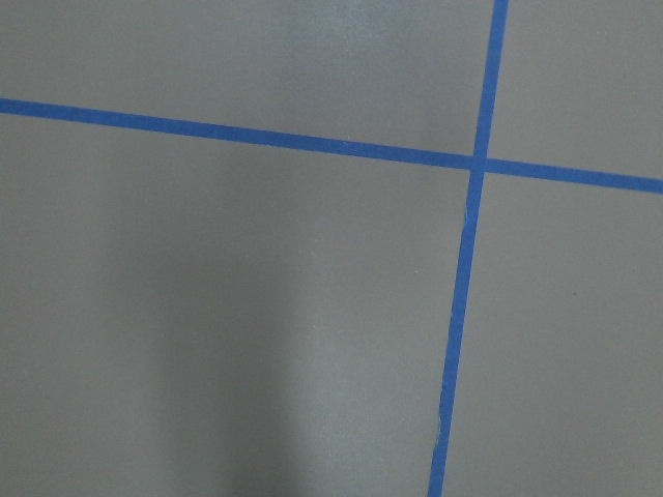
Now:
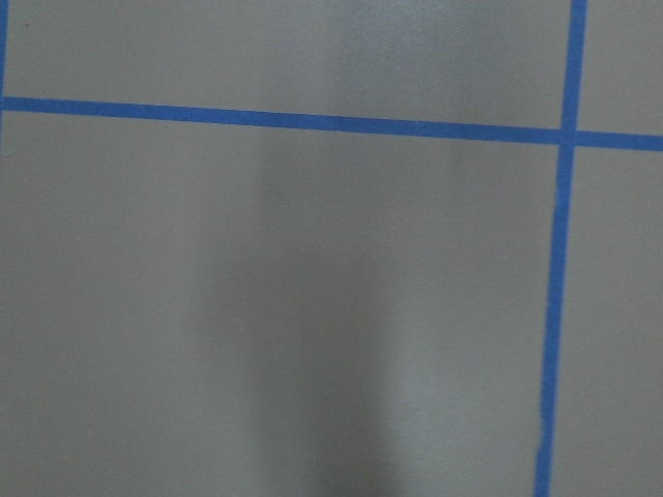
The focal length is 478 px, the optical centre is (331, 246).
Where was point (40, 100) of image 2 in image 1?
out of view
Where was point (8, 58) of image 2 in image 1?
out of view
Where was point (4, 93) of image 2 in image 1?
out of view
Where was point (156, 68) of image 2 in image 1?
out of view
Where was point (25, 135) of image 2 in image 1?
out of view
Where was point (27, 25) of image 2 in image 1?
out of view
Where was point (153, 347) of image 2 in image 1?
out of view
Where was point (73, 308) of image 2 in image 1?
out of view
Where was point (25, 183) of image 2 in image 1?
out of view
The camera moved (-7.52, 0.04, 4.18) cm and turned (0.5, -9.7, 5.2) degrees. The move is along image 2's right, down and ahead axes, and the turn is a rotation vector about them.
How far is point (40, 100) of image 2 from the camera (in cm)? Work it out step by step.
Match in image 1: out of view, so can't triangulate
Estimated depth ≈ 33.6 cm
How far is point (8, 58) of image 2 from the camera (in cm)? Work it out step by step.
Match in image 1: out of view, so can't triangulate
Estimated depth ≈ 34.0 cm
